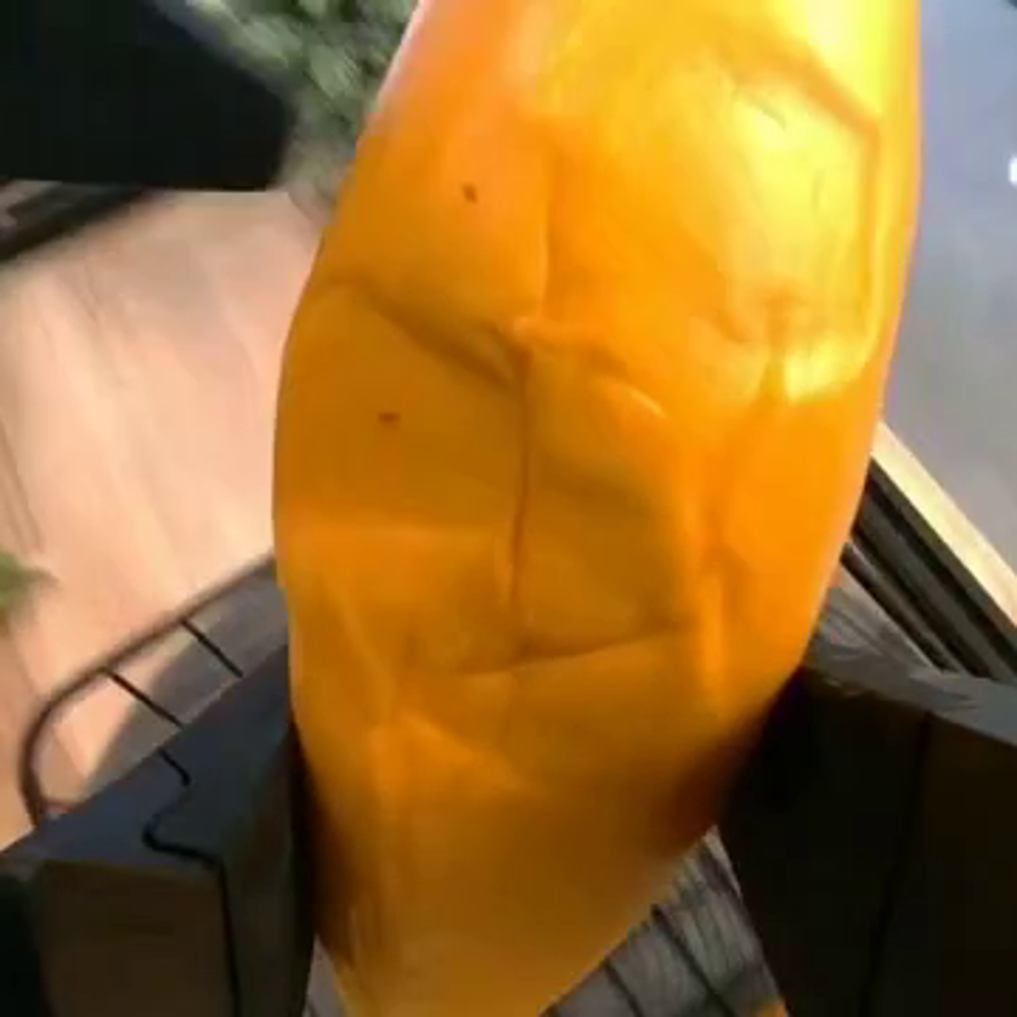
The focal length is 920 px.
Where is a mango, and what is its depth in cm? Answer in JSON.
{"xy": [597, 484], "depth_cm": 6.7}
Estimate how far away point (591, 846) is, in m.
0.08
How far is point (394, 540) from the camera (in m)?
0.07
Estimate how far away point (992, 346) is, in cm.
132.4
